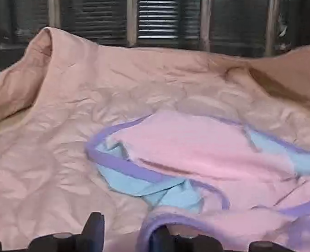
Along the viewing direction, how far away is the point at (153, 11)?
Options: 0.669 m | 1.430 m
0.669 m

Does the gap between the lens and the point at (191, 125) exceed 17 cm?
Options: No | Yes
Yes

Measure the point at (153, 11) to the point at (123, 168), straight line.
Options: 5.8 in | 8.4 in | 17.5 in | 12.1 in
17.5 in

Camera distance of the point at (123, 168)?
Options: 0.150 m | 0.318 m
0.318 m

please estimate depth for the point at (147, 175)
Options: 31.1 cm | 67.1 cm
31.1 cm

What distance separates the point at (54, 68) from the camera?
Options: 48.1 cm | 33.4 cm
48.1 cm

